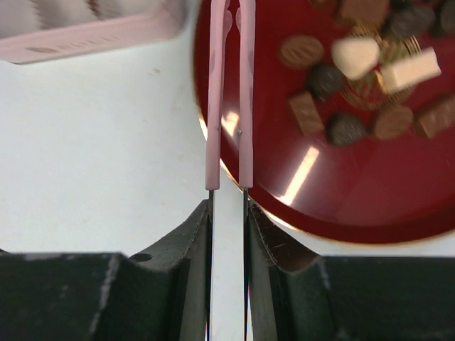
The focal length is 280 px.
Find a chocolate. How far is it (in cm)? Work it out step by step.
Location: (306, 113)
Opposite edges: (298, 94), (314, 133)
Size in the image = sqrt((314 - 298)^2 + (133 - 94)^2) = 42 px
True size ≈ 3.4 cm
Depth = focal length * true size / size in the image = 280 * 3.4 / 42 = 22.7 cm
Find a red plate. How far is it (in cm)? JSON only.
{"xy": [373, 192], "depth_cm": 25.1}
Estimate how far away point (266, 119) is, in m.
0.245
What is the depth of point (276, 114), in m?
0.243
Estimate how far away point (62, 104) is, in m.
0.261
